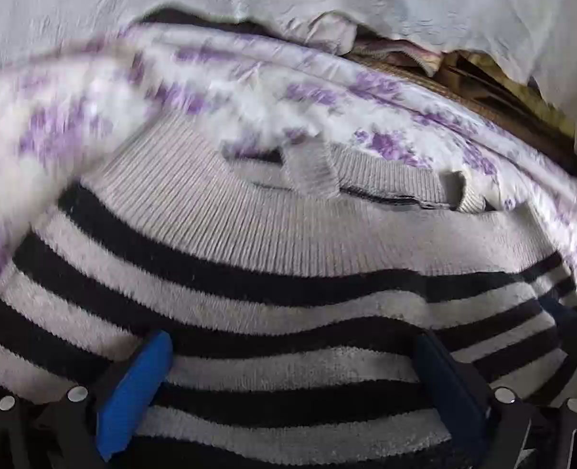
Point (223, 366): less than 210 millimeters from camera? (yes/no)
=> yes
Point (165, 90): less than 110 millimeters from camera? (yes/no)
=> no
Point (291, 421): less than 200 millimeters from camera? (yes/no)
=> yes
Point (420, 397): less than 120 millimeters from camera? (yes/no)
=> yes
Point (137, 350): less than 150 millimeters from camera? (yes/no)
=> yes
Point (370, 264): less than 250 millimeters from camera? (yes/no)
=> yes
